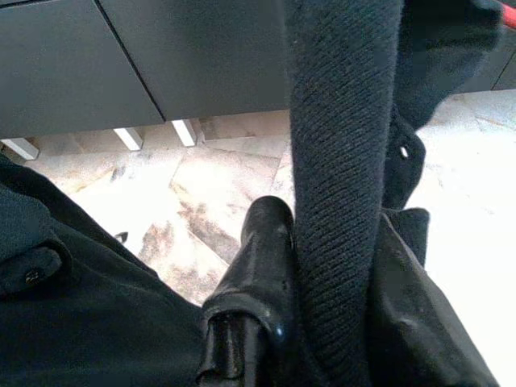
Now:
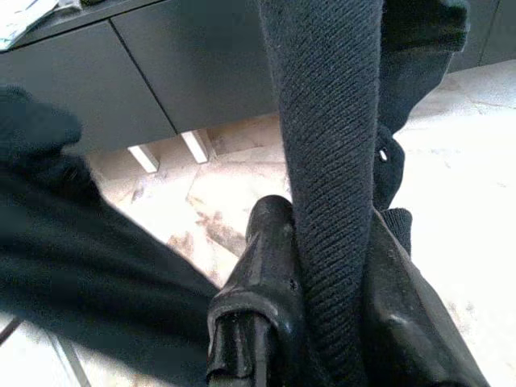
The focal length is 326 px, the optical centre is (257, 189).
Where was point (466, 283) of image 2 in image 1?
hidden
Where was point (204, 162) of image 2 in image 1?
[191, 146]
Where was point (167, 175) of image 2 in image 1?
[151, 155]
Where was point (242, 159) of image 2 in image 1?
[232, 148]
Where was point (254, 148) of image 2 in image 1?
[246, 137]
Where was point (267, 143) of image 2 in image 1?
[260, 134]
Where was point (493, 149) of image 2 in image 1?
[488, 172]
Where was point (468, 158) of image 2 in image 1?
[462, 178]
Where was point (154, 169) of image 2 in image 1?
[137, 147]
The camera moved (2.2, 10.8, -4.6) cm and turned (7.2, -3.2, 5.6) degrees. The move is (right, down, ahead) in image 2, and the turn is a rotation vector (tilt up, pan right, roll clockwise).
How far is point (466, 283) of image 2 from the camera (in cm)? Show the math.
In image 1: hidden, so can't triangulate
Depth by eye ≈ 70.5 cm
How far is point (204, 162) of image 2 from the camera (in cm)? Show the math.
In image 1: (191, 146)
Lens distortion: small
With the camera's turn undone = (191, 146) rotated by (-7.2, 3.2, -5.6) degrees = (208, 193)
Parallax in y = 193 − 162 = 31 px
Pixels from centre = 193 − 189 = 4 px
Depth = (focal length × move down − pixels from centre × move ahead) / parallax = (326 × 10.8 − 4 × (-4.6)) / 31 = (3520.8 − (-18.4)) / 31 = 3539.2 / 31 = 114.2 cm
